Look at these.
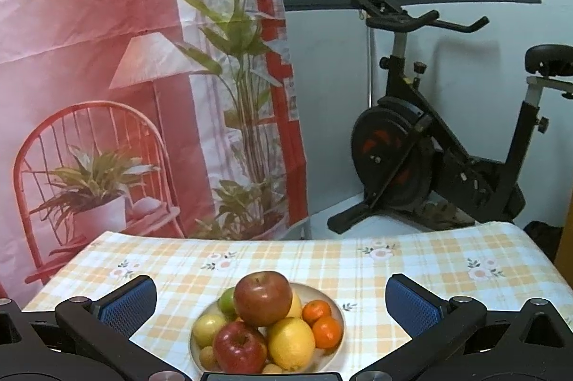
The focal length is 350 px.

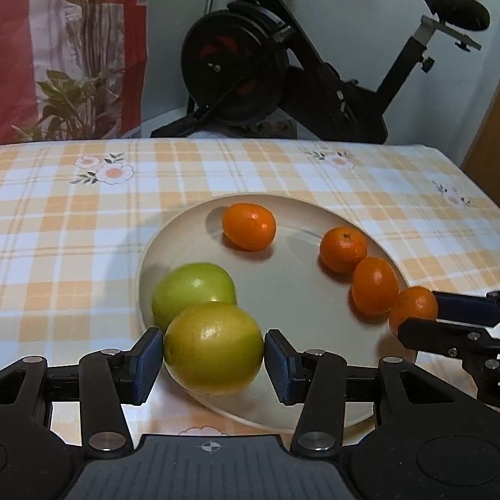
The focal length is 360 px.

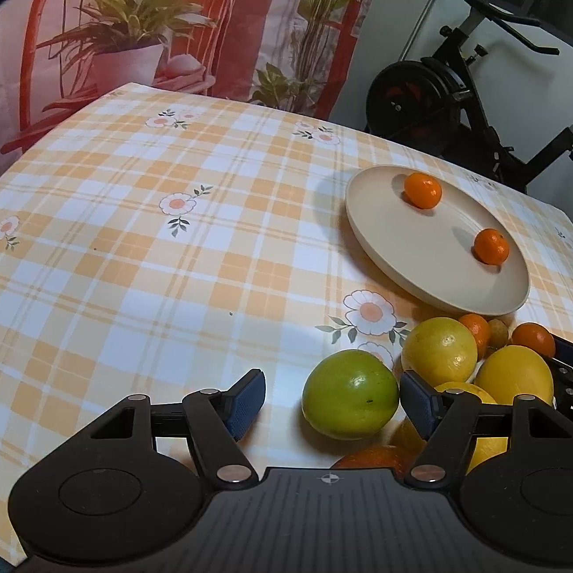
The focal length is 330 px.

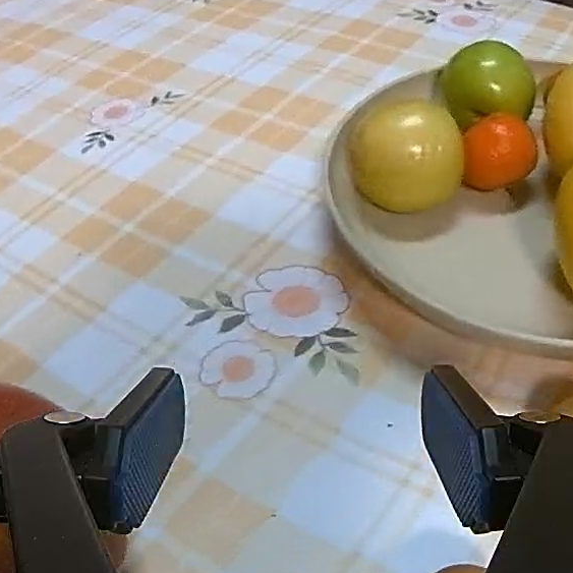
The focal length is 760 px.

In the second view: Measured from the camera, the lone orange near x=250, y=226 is 26 centimetres away.
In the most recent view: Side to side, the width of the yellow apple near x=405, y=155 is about 5 centimetres.
